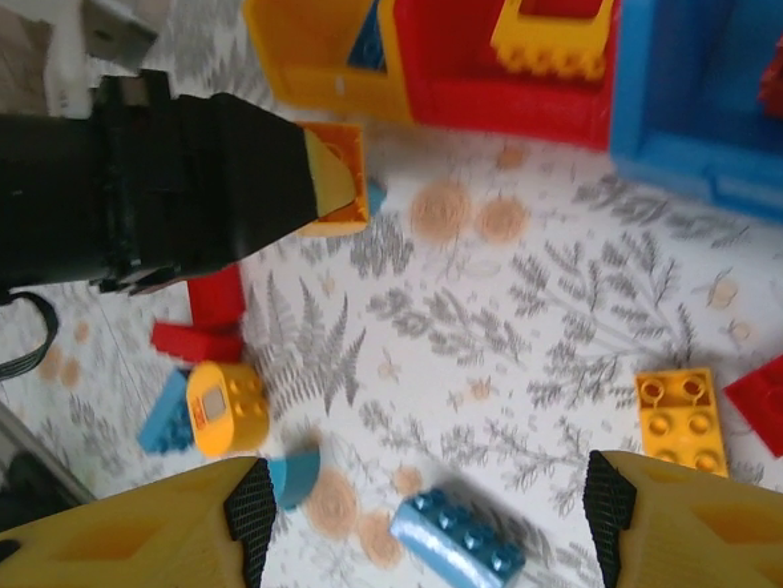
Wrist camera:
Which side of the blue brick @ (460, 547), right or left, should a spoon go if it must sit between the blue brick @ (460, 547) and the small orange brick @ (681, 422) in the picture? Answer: Right.
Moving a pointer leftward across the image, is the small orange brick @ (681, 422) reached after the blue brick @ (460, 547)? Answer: No.
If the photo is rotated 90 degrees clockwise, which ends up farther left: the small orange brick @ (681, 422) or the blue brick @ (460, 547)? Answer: The blue brick.
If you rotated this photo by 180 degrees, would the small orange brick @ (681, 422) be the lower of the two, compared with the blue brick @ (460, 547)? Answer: Yes.
